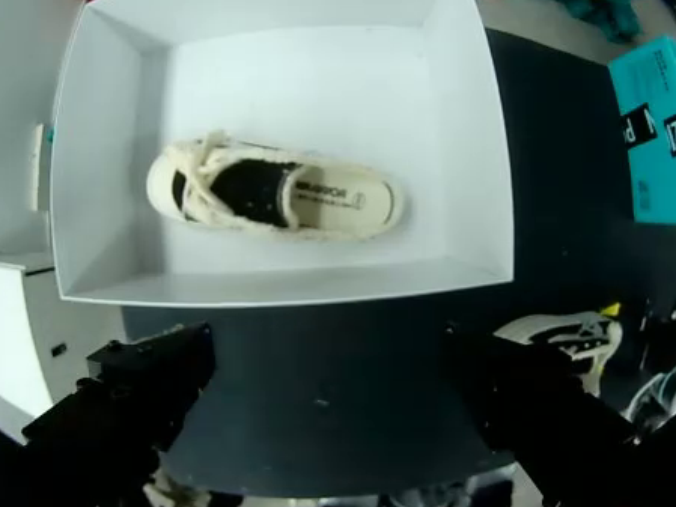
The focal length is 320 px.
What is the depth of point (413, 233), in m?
0.34
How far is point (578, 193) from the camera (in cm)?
35.3
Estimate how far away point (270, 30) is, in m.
0.34
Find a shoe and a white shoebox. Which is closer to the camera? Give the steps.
Shoe: at (216, 181), depth: about 27.7 cm
White shoebox: at (345, 53), depth: about 34.0 cm
Depths: 27.7 < 34.0
Answer: shoe
